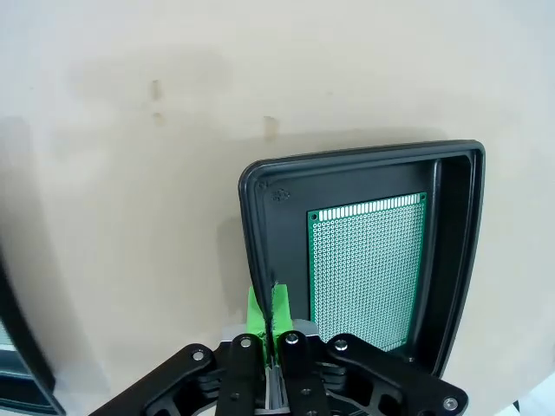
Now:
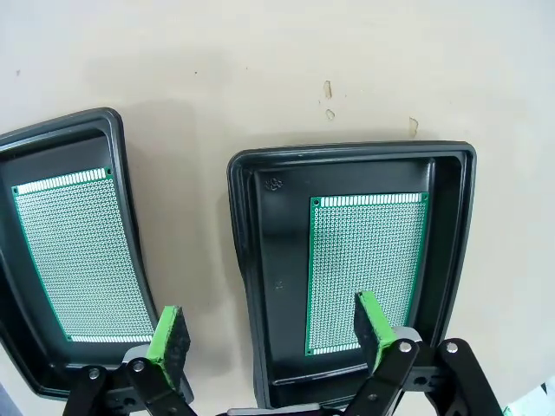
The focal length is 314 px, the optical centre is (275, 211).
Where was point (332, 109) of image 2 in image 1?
[159, 113]
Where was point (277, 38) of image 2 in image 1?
[101, 40]
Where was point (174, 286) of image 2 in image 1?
[31, 302]
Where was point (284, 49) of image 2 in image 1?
[108, 51]
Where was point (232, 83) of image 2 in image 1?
[57, 95]
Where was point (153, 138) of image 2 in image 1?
out of view
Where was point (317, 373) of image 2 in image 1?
hidden
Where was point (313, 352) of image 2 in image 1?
hidden
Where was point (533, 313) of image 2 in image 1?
[481, 342]
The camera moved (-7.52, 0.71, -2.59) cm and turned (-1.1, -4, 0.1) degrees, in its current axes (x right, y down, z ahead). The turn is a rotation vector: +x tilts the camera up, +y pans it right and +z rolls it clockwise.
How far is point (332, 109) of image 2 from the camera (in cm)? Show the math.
Same point in image 1: (159, 113)
Lens distortion: too large to triangulate
Depth ≈ 16.2 cm
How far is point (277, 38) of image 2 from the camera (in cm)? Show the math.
Same point in image 1: (101, 40)
Lens distortion: too large to triangulate
Depth ≈ 14.6 cm
